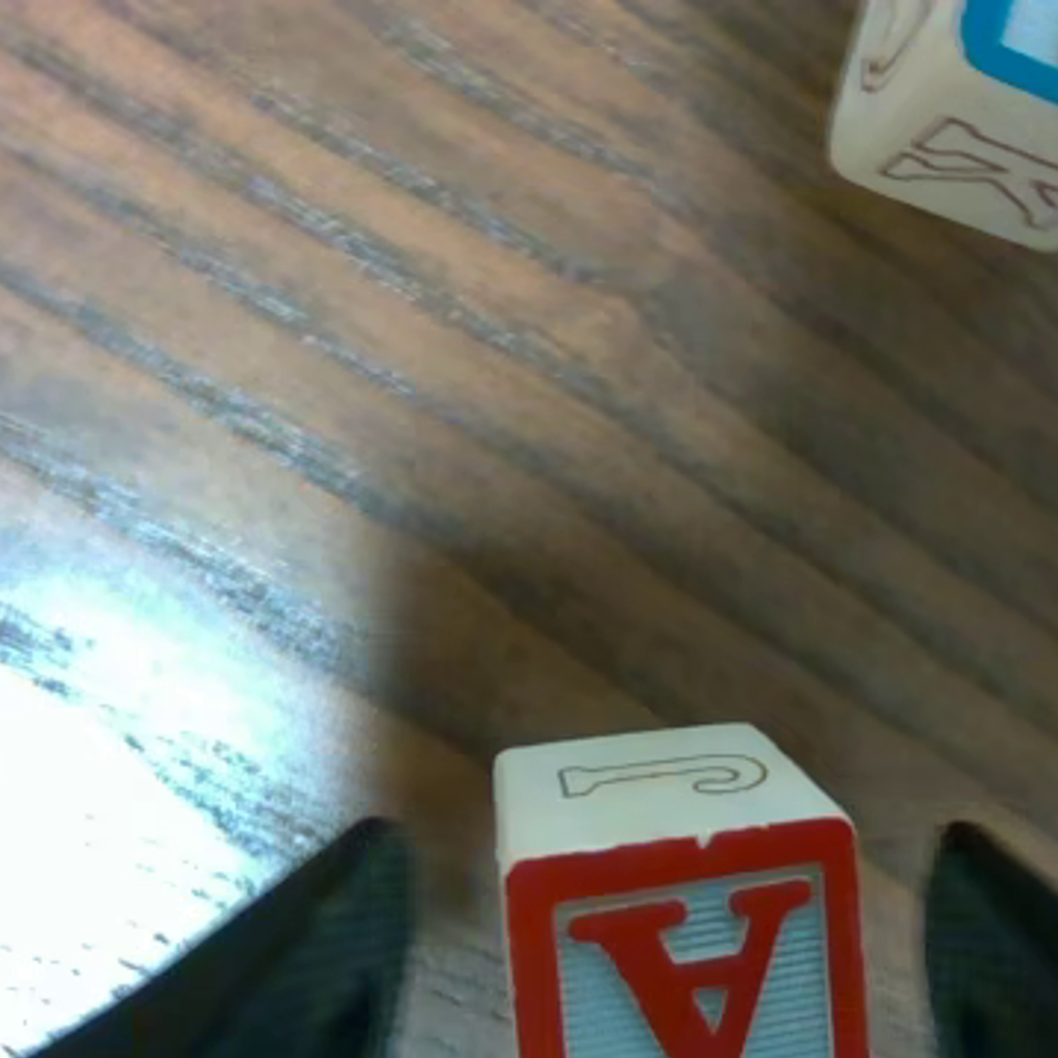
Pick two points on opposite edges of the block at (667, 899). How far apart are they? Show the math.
Real span: about 2.9 cm
Edge pixels: (505, 908), (855, 889)
Span in the image = sqrt((855 - 505)^2 + (908 - 889)^2) = 351 px
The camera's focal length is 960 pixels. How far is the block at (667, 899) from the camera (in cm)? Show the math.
Distance = focal length * real span / span in the image = 960 * 2.9 / 351 = 7.9 cm
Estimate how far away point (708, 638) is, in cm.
10.8
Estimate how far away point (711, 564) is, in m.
0.108
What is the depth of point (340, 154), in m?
0.098
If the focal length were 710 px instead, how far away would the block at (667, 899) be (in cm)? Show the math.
Distance = focal length * real span / span in the image = 710 * 2.9 / 351 = 5.9 cm
